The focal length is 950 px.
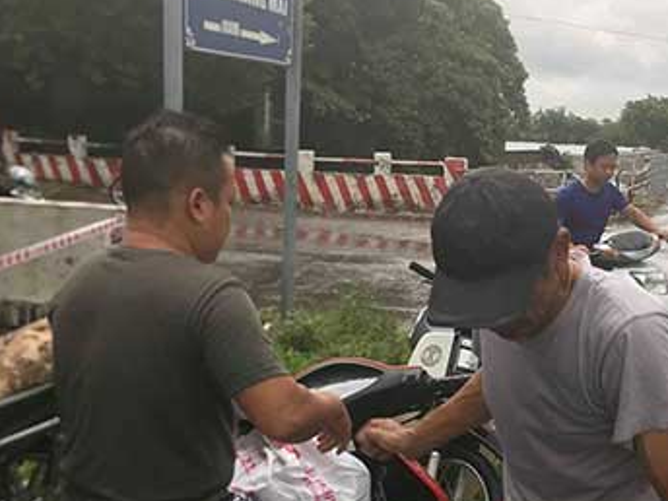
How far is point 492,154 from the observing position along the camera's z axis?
27.7 meters

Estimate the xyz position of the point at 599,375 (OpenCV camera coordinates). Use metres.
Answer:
(0.46, 0.22, 1.60)

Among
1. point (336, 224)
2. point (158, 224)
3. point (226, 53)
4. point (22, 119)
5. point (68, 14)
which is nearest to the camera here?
point (158, 224)

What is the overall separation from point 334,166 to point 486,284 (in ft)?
61.5

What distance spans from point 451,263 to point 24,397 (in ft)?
6.01

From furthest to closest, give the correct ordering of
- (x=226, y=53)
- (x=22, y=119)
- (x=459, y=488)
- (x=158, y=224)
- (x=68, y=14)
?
(x=22, y=119)
(x=68, y=14)
(x=226, y=53)
(x=459, y=488)
(x=158, y=224)

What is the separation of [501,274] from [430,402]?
1202 mm

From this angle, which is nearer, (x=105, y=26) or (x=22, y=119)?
(x=105, y=26)

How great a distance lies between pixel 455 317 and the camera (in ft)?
5.16

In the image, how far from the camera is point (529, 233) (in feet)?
5.11

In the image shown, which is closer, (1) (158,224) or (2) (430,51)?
(1) (158,224)

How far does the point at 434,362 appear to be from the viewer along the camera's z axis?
11.4 ft

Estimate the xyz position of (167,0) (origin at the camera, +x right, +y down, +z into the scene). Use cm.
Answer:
(-85, -128, 511)

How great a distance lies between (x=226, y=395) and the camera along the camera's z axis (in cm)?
182

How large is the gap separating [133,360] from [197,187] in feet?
1.29

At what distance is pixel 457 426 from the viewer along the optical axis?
85.7 inches

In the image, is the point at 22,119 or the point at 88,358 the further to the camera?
the point at 22,119

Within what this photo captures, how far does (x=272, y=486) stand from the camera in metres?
2.16

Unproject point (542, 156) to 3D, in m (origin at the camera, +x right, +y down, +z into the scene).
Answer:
(5.47, -2.46, 24.74)

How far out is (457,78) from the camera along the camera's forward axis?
1017 inches

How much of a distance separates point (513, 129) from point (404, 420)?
2767 cm

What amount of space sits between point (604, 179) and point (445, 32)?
68.5ft

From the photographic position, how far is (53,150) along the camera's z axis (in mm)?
21496
